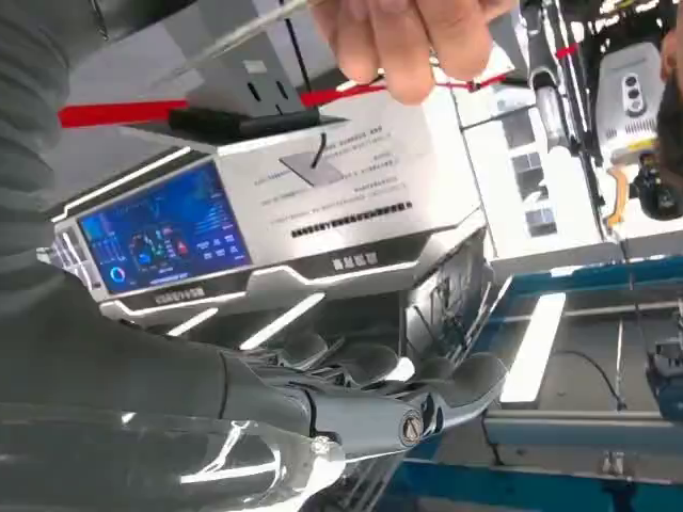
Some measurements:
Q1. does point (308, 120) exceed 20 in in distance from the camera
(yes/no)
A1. Yes

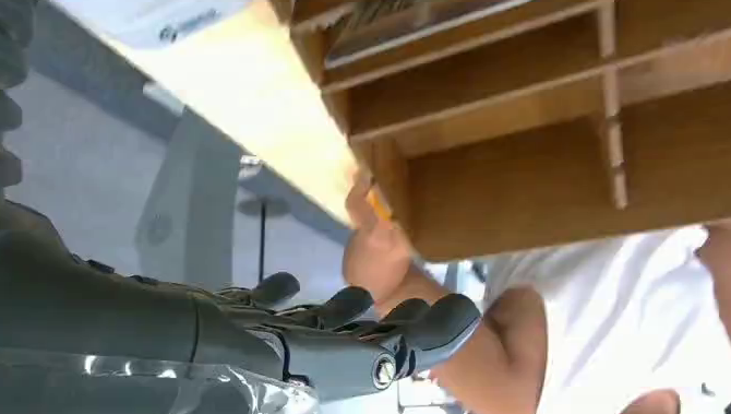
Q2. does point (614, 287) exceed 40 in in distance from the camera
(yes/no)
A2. No

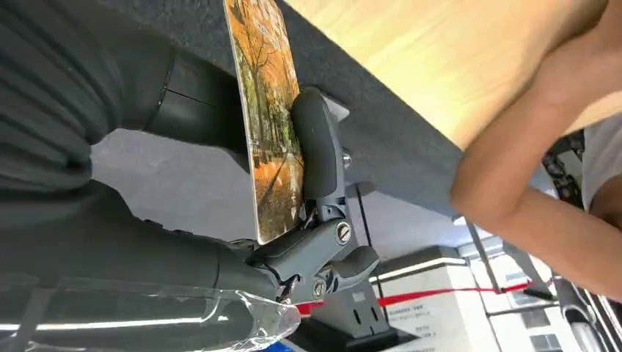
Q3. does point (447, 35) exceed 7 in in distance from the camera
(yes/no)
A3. Yes

